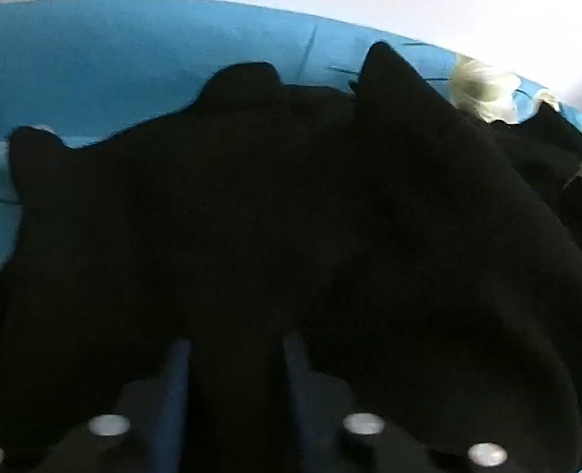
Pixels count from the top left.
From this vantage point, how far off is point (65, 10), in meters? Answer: 0.192
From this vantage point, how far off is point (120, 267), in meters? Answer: 0.126
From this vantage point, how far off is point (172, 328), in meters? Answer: 0.120
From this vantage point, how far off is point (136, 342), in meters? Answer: 0.113
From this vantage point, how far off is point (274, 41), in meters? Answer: 0.259
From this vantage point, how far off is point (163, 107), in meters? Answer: 0.250
